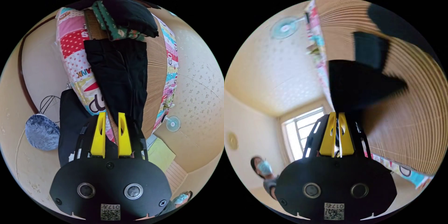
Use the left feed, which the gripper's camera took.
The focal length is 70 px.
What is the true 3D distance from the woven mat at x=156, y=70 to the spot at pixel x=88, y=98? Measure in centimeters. 55.9
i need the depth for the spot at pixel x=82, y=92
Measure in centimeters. 23.9
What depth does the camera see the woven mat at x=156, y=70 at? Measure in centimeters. 39.4
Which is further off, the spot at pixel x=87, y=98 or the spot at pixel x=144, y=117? spot at pixel x=144, y=117
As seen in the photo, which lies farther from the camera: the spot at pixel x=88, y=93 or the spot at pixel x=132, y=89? spot at pixel x=132, y=89
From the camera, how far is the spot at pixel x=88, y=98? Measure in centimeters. 25.3
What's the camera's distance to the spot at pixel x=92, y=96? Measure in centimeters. 25.5
